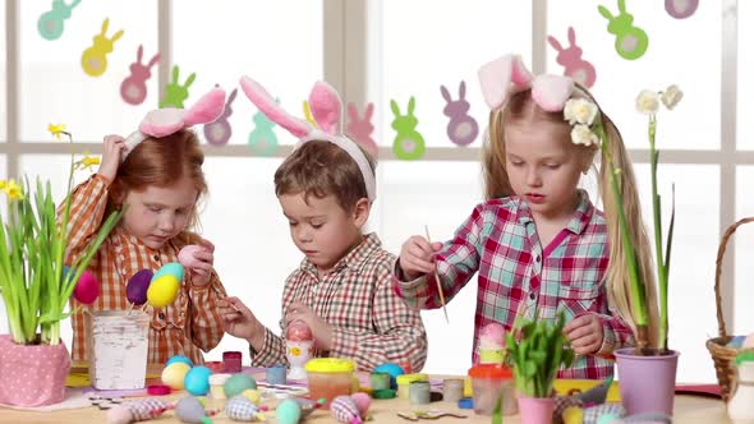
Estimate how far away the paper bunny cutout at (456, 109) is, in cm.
466.8
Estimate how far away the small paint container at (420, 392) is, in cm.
219.1
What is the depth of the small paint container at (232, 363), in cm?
245.9
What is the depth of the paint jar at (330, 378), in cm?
216.4
